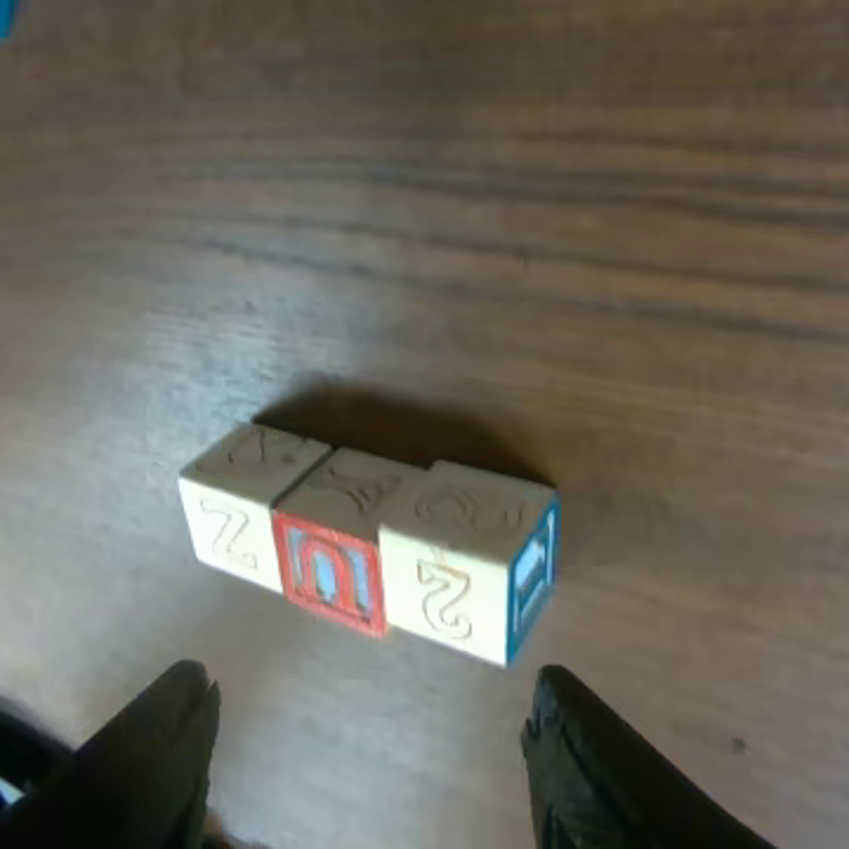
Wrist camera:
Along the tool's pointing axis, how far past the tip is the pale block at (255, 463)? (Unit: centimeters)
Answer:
10.3 cm.
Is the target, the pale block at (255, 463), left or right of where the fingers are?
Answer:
Left.
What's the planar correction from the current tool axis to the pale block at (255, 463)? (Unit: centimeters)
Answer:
Left by 2.9 cm, then down by 2.1 cm.
